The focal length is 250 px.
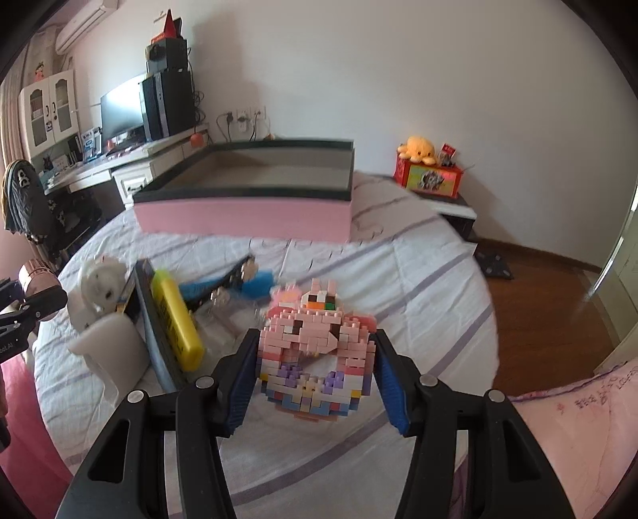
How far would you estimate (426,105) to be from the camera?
0.980 meters

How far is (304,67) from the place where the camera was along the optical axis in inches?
37.12

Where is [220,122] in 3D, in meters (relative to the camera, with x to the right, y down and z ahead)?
(-0.548, -0.884, 1.169)

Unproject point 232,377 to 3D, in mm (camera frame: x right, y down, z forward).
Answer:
(-28, 36, 77)

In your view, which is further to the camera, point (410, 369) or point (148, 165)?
point (148, 165)

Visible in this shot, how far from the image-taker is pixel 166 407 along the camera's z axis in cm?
6.2

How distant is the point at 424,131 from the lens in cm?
107.9

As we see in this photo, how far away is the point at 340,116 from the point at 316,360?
1317mm

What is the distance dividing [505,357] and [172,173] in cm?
135.5

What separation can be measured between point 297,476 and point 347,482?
0.026 meters

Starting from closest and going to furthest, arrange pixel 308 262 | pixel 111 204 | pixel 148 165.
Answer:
1. pixel 308 262
2. pixel 148 165
3. pixel 111 204

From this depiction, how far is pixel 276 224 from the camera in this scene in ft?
0.816

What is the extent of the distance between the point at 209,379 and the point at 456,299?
196mm

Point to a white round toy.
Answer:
[100,286]

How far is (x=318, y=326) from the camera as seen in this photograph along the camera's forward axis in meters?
0.099

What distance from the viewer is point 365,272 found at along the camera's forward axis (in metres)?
0.215

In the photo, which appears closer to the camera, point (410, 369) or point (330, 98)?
point (410, 369)

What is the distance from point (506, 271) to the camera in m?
1.253
